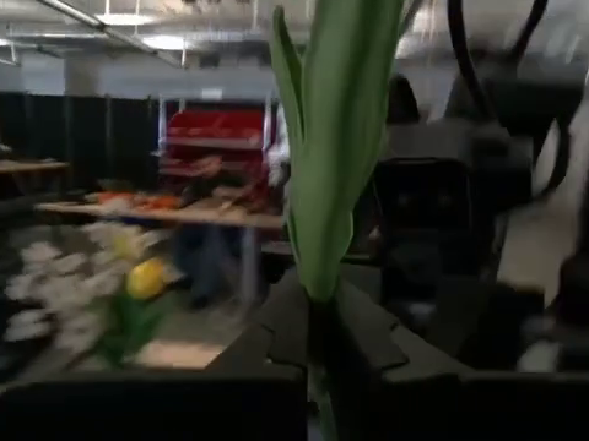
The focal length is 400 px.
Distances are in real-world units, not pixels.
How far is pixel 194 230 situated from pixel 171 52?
6.989ft

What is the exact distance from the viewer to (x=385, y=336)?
69mm

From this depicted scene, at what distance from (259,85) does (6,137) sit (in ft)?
8.795

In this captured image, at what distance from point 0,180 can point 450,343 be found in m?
4.278

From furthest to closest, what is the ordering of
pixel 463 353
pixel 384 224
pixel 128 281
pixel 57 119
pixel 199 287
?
1. pixel 57 119
2. pixel 199 287
3. pixel 128 281
4. pixel 384 224
5. pixel 463 353

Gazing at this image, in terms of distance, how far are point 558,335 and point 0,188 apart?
4.317 metres

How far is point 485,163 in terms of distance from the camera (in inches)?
7.40

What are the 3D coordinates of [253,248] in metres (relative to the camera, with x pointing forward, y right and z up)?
(2.997, -0.312, -0.210)

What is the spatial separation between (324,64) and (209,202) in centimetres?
322.1

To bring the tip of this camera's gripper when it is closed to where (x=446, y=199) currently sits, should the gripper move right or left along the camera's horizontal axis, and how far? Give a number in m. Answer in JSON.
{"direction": "right", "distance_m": 0.062}

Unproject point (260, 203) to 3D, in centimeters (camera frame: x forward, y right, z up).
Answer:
(318.6, -27.2, 13.1)

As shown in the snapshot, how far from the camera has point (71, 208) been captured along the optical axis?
2.975m

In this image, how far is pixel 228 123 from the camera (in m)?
3.529

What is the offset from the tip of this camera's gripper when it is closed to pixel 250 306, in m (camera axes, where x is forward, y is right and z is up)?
(3.013, -0.352, -0.663)

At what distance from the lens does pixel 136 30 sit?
4134 mm

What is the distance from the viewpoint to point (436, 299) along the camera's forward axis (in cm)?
17.5

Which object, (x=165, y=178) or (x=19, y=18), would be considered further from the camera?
(x=19, y=18)

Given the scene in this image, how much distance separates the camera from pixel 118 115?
12.830 ft

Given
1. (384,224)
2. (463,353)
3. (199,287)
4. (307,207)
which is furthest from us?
(199,287)

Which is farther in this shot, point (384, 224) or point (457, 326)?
point (384, 224)

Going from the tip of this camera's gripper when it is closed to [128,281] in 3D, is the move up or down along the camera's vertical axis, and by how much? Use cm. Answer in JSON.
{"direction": "down", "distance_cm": 5.0}

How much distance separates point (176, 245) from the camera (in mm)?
3275

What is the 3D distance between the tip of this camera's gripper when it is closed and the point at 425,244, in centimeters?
10.1

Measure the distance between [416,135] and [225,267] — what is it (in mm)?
3070

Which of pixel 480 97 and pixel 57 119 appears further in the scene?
pixel 57 119

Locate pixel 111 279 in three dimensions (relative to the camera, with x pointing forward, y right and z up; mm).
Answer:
(441, -207, -67)

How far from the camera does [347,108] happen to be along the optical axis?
81 millimetres
